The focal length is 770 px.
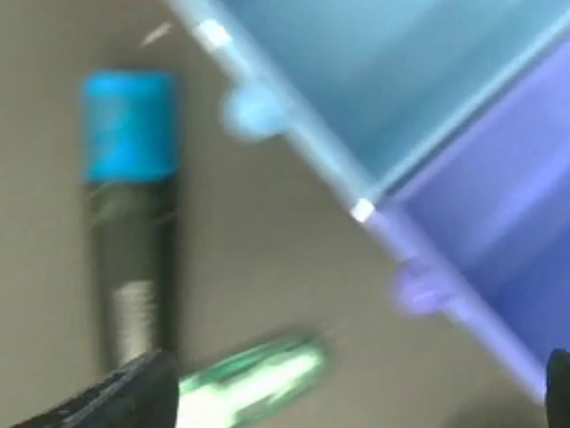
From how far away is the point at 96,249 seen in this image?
0.265m

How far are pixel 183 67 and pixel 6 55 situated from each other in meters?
0.056

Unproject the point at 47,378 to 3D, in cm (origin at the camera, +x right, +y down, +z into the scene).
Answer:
(-8.2, 5.8, 27.4)

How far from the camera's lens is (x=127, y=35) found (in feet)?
0.858

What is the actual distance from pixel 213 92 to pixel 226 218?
1.70 inches

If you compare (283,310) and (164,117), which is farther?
(283,310)

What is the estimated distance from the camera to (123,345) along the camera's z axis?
26.3 centimetres

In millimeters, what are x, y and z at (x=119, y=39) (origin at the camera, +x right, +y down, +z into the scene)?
(-53, -57, 262)

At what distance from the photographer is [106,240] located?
259 millimetres

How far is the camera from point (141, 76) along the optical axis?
252 mm

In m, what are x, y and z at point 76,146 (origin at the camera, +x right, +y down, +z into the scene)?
(-0.068, -0.022, 0.265)

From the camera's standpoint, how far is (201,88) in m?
0.265

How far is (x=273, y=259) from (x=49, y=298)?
0.077 metres

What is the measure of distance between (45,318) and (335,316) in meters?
0.100

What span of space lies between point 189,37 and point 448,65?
0.088 metres

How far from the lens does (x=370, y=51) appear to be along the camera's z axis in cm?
26.3

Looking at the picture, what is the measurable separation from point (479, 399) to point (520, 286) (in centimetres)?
4.7

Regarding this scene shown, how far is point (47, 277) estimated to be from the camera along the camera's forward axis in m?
0.269

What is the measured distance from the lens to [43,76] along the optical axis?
0.858ft
